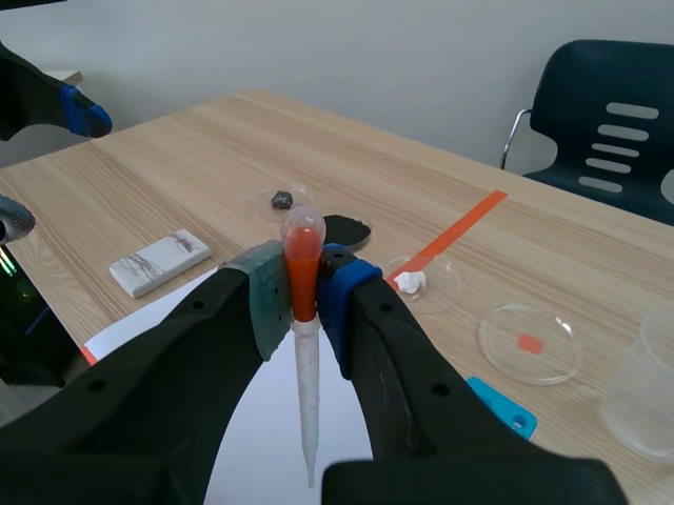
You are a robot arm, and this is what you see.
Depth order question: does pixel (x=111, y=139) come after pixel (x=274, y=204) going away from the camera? yes
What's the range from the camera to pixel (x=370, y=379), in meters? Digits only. 0.086
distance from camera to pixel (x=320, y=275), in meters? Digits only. 0.110
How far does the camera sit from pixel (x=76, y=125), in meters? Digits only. 0.254
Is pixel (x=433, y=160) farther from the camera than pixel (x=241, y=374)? yes
